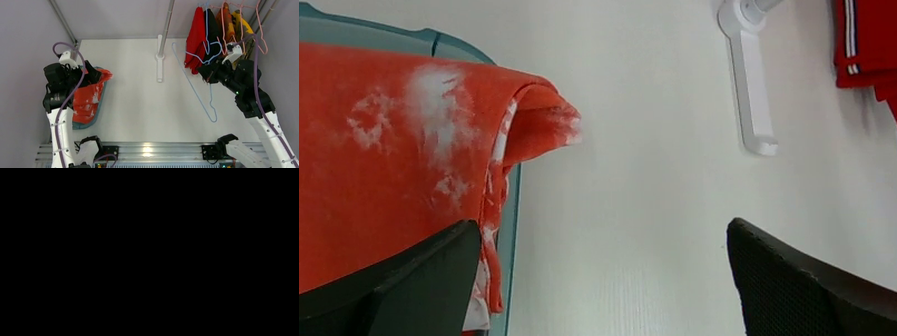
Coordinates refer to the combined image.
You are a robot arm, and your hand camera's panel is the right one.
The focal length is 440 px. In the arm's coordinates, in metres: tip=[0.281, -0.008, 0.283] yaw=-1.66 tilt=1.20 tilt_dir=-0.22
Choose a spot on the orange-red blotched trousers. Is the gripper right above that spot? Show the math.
Orange-red blotched trousers: at (358, 140)
Going straight down, the gripper lands at: (505, 281)
Offset right in the picture ≈ -0.110 m
Offset up in the picture ≈ 0.073 m
Picture right, in the arm's axes = (cos(yaw), sin(yaw)) = (cos(-1.66), sin(-1.66)) = (-0.089, -0.996)
Picture up, in the arm's axes = (-sin(yaw), cos(yaw)) = (0.996, -0.089)
Move = offset right × picture right + offset up × picture up = -0.110 × (-0.089, -0.996) + 0.073 × (0.996, -0.089) = (0.082, 0.103) m
Goal = tip + move = (0.281, -0.008) + (0.082, 0.103) = (0.363, 0.095) m
Distance to move = √(0.082² + 0.103²) = 0.132 m
Lined up (within 0.02 m)? 0.132 ≥ 0.02, so no
